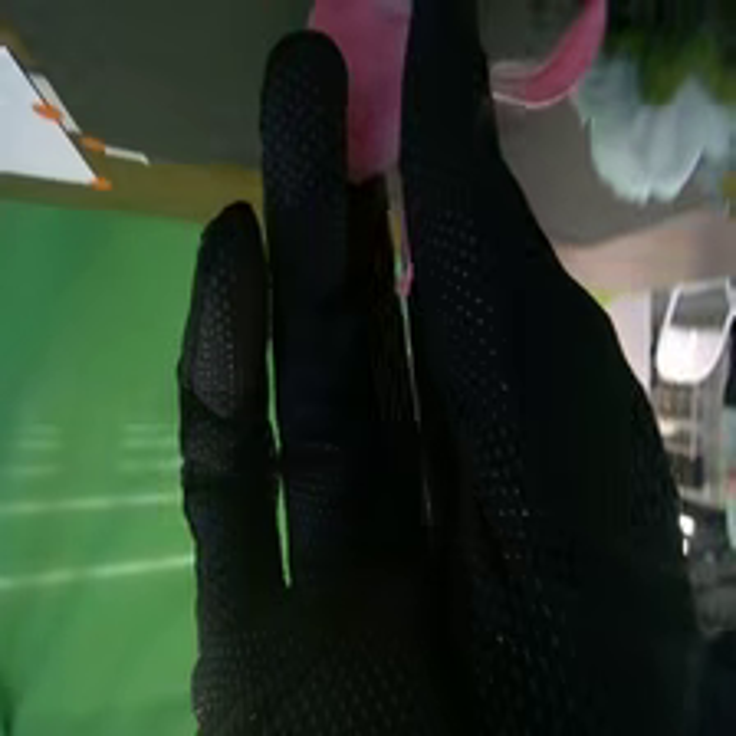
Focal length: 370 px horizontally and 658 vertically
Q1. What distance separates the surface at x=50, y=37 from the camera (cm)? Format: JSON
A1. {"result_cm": 15.4}

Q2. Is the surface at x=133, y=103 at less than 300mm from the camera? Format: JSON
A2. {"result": true}

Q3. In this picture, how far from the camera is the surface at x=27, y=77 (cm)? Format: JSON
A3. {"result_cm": 17.8}

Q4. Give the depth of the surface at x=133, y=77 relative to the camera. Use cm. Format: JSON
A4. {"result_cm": 17.4}

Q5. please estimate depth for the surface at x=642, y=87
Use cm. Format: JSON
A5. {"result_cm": 11.9}

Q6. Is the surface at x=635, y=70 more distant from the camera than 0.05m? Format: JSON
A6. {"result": true}

